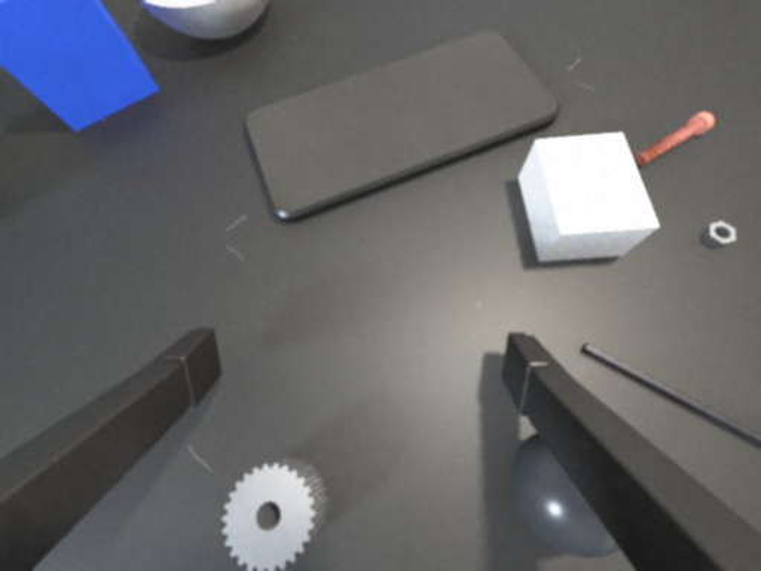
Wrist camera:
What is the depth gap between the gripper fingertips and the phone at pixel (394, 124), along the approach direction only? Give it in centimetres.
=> roughly 8.5 cm
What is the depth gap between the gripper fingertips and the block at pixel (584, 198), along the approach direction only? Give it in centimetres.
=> roughly 2.7 cm
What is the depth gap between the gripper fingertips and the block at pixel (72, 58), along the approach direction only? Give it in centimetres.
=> roughly 9.2 cm
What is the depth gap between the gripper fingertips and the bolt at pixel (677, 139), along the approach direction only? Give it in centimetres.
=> roughly 7.1 cm
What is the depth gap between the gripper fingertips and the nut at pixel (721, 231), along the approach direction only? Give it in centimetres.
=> roughly 4.2 cm
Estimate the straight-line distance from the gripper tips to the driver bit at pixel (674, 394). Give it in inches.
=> roughly 4.7 in
